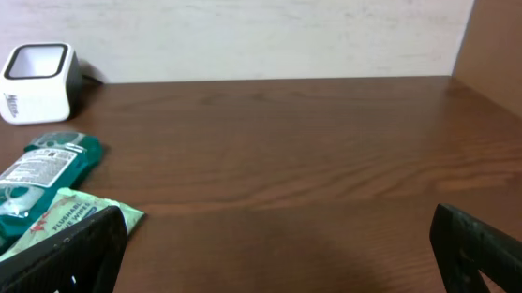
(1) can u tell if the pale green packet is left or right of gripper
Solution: Left
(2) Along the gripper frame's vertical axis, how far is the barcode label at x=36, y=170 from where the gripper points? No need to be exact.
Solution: Down by 4 inches
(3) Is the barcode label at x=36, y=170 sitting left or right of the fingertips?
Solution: Left
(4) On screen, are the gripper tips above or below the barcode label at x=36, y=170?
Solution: Below
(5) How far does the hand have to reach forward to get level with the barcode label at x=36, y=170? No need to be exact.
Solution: 7 inches
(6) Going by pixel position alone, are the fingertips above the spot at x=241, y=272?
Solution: Yes
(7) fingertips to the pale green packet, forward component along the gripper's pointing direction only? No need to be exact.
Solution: 6 inches
